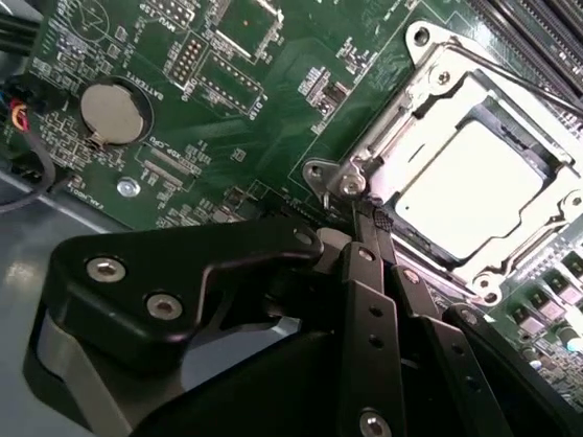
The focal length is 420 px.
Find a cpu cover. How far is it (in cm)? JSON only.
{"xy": [418, 115], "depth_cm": 13.5}
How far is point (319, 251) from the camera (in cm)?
11.4
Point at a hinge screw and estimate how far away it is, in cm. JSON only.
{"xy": [352, 184], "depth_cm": 14.7}
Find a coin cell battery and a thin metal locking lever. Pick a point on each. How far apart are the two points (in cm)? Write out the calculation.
Coin cell battery: pixel (112, 113), depth ≈ 13.4 cm
Thin metal locking lever: pixel (560, 102), depth ≈ 13.7 cm
Difference across the image ≈ 14.8 cm
Depth difference = 13.7 - 13.4 = 0.3 cm
Distance = √(difference across the image² + depth difference²) = √(14.8² + 0.3²) = 14.8 cm
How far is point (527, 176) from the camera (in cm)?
14.4
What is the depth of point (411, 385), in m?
0.090
